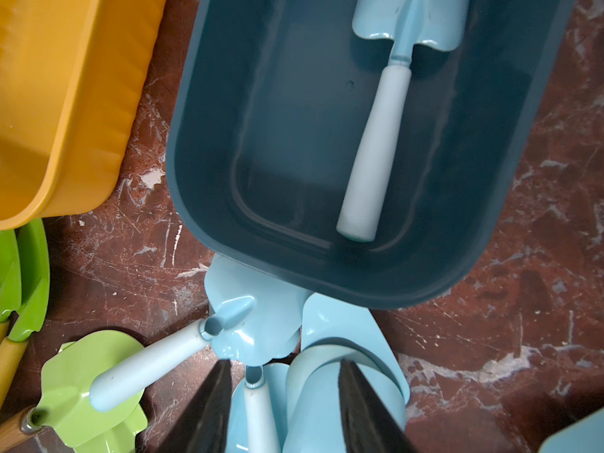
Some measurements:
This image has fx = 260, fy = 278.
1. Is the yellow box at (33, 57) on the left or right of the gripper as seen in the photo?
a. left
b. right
a
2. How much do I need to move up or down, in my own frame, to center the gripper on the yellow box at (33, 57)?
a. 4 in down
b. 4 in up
b
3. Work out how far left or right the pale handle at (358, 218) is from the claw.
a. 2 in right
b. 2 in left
a
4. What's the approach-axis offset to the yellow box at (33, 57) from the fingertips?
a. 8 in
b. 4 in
a
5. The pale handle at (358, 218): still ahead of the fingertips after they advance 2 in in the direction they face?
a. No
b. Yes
b
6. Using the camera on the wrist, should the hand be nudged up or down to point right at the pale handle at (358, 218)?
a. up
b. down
a
